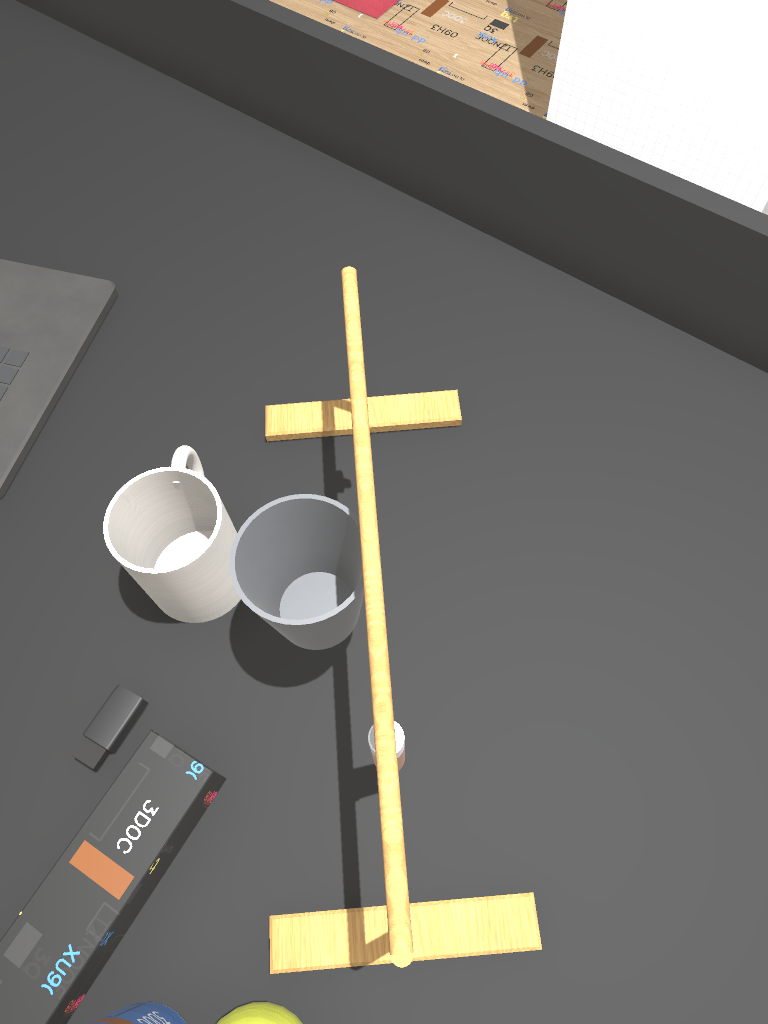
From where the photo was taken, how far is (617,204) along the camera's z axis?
596mm

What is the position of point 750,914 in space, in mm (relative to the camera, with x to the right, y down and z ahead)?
(222, 244, 450)

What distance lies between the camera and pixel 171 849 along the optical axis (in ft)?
1.503

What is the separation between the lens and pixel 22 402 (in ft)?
2.044

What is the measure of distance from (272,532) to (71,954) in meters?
0.263

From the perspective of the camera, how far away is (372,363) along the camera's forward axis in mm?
645

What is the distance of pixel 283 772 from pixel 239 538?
172 millimetres

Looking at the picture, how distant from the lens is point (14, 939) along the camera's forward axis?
0.423 meters

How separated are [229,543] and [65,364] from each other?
0.881 feet

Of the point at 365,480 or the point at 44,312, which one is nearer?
the point at 365,480

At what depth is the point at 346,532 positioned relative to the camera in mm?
452

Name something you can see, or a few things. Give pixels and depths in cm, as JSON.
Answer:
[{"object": "mug", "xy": [172, 534], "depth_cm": 56.2}, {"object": "cup", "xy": [301, 568], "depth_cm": 50.2}]

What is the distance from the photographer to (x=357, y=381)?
1.400ft

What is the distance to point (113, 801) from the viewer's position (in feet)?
1.493

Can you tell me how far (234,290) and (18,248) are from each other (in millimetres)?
224

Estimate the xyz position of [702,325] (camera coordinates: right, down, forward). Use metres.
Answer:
(0.271, -0.159, 0.633)

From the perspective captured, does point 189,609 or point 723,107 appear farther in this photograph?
point 723,107

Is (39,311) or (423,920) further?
(39,311)
